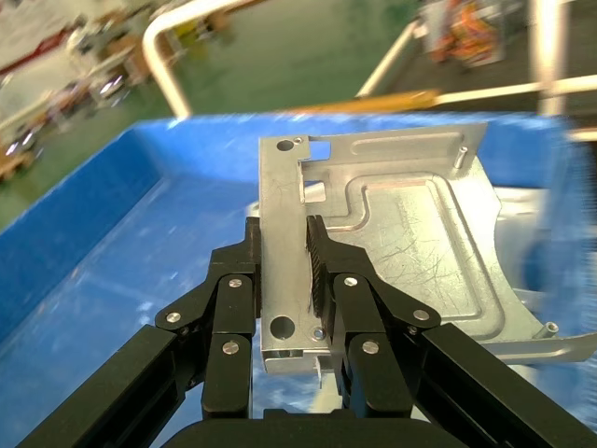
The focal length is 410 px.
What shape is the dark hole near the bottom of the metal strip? Round, like a circle.
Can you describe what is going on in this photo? A black two-fingered gripper is holding a silver sheet-metal part by a narrow flange. Behind it is a blue bin with some other pieces in it. The background is blurry, with a green floor, pale rails and assorted clutter.
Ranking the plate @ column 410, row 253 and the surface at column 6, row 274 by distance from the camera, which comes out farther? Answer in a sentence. Between the plate @ column 410, row 253 and the surface at column 6, row 274, the one lying at greater depth is the surface at column 6, row 274.
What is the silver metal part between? The silver metal part is between the two black fingers of the gripper.
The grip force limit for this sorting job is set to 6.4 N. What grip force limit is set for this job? The grip force limit is set to 6.4 N.
